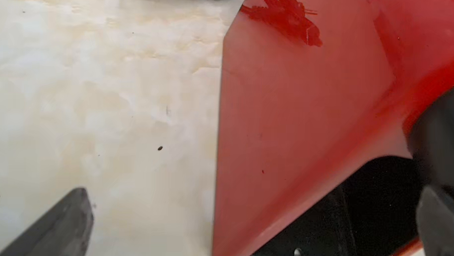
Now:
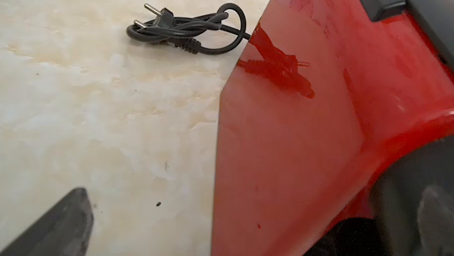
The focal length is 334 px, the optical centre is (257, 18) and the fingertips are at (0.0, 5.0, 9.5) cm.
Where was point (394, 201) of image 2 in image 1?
[443, 136]
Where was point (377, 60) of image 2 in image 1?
out of view
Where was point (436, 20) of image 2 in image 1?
out of view
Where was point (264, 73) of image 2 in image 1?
[269, 18]
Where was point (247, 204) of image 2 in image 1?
[252, 150]
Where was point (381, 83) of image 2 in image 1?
[429, 1]
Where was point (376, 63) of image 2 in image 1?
out of view
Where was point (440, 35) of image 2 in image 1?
out of view
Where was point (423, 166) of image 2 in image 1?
out of view
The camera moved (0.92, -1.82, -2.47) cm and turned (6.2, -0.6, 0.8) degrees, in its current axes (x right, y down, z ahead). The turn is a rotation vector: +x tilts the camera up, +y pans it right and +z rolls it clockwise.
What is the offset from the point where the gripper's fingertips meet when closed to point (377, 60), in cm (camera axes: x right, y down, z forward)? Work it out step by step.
Match in image 1: out of view, so can't triangulate
Estimated depth ≈ 13.5 cm
Right of the camera = (x − centre x) × depth / focal length = (377 − 257) × 13.5 / 334 = 4.9 cm
Down from the camera = (y − centre y) × depth / focal length = (60 − 18) × 13.5 / 334 = 1.7 cm
Offset = (right, down, depth) − fingertips = (4.9, 1.7, 13.5) − (0.0, 5.0, 9.5) = (4.9, -3.3, 4.0) cm
Between the fingers? no
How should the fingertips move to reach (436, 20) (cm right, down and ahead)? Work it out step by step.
Match in image 1: out of view, so can't triangulate
Estimated depth ≈ 13.5 cm
Right of the camera = (x − centre x) × depth / focal length = (436 − 257) × 13.5 / 334 = 7.2 cm
Down from the camera = (y − centre y) × depth / focal length = (20 − 18) × 13.5 / 334 = 0.1 cm
Offset = (right, down, depth) − fingertips = (7.2, 0.1, 13.5) − (0.0, 5.0, 9.5) = (7.2, -4.9, 4.0) cm
Between the fingers? no
